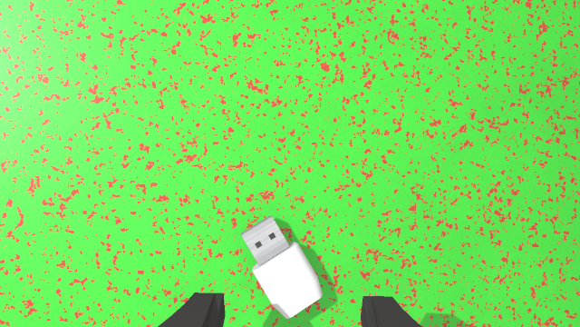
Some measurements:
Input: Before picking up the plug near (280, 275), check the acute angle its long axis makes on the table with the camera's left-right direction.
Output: Approximately 59°.
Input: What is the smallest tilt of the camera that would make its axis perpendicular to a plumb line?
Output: Approximately 81°.
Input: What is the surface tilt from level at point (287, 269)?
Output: Approximately 0°.
